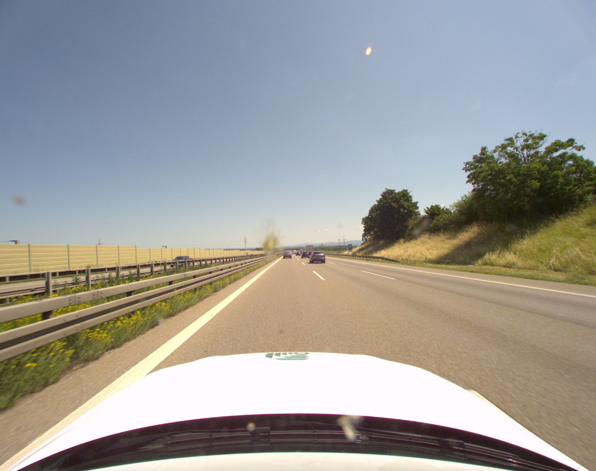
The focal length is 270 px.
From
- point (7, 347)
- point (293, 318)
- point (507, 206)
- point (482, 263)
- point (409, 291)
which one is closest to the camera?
point (7, 347)

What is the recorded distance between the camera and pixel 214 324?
5461mm

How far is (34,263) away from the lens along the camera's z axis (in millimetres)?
27777

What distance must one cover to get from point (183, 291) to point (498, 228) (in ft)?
101

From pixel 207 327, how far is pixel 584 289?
12.8 m

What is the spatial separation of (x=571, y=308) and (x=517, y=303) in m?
1.01

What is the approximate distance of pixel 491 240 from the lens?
88.9 feet

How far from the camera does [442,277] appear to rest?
1462 centimetres

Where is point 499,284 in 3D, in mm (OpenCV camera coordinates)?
(8561, 2070, 11867)

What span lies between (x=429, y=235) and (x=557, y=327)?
134 feet

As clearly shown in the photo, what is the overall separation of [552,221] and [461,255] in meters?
7.00

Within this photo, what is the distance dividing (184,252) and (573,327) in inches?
2897

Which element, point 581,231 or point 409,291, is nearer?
point 409,291

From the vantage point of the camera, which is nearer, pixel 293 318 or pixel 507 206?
pixel 293 318

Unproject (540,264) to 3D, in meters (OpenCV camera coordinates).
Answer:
(15.64, 1.94, 18.24)

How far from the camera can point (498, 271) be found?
17063 mm

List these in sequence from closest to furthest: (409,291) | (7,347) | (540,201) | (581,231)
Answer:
1. (7,347)
2. (409,291)
3. (581,231)
4. (540,201)

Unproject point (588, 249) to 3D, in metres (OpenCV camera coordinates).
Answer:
(16.41, 0.85, 16.15)

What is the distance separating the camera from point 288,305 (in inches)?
295

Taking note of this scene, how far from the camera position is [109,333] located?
4.04m

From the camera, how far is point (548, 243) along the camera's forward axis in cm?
2029

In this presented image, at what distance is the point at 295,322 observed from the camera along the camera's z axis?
18.4ft

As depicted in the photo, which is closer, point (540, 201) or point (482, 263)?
point (482, 263)
